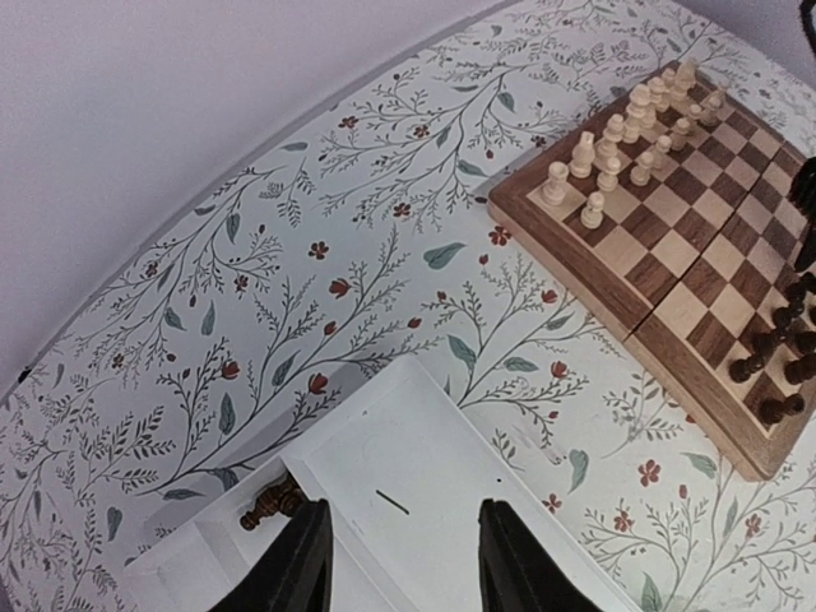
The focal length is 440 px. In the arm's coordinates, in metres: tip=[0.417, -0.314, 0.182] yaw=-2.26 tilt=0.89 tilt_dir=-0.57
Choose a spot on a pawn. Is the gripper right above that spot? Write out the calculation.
Pawn: pixel (641, 172)
Spot straight below the gripper: (448, 500)
Error right in the picture ~ 0.159 m
Error up in the picture ~ 0.216 m
Picture right, in the arm's axes = (cos(yaw), sin(yaw)) = (cos(-2.26), sin(-2.26)) = (-0.636, -0.772)
Picture up, in the arm's axes = (-sin(yaw), cos(yaw)) = (0.772, -0.636)
Move = error right * picture right + error up * picture up = 0.159 * (-0.636, -0.772) + 0.216 * (0.772, -0.636) = (0.066, -0.260) m
Target = tip + move = (0.417, -0.314) + (0.066, -0.260) = (0.483, -0.574) m
Distance to move = sqrt(0.066**2 + (-0.260)**2) = 0.268 m
Lined up (within 0.02 m)? 0.268 >= 0.02, so no
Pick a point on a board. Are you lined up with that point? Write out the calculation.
Board: pixel (684, 270)
Spot straight below the gripper: (448, 500)
Error right in the picture ~ 0.172 m
Error up in the picture ~ 0.135 m
Picture right, in the arm's axes = (cos(yaw), sin(yaw)) = (cos(-2.26), sin(-2.26)) = (-0.636, -0.772)
Picture up, in the arm's axes = (-sin(yaw), cos(yaw)) = (0.772, -0.636)
Move = error right * picture right + error up * picture up = 0.172 * (-0.636, -0.772) + 0.135 * (0.772, -0.636) = (-0.005, -0.219) m
Target = tip + move = (0.417, -0.314) + (-0.005, -0.219) = (0.412, -0.533) m
Distance to move = sqrt((-0.005)**2 + (-0.219)**2) = 0.219 m
Lined up (within 0.02 m)? 0.219 >= 0.02, so no
